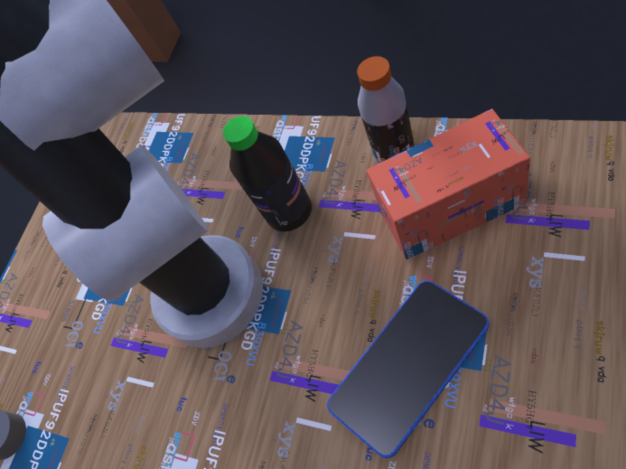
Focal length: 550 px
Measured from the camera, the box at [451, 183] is 0.497 m away.
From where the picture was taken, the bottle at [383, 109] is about 0.534 m away.
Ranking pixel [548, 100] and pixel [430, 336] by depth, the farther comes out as pixel [548, 100].
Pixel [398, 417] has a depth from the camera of 0.485 m.
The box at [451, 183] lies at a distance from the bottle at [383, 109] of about 0.100 m.
